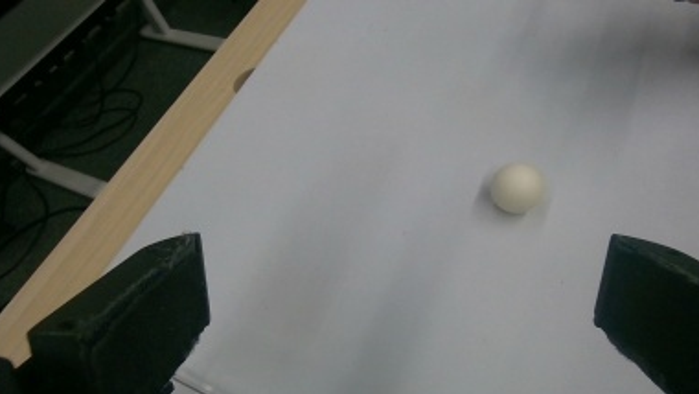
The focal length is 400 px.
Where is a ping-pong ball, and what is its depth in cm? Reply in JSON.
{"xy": [519, 181], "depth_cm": 30.6}
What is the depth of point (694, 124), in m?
0.347
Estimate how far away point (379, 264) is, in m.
0.334
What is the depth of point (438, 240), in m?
0.336
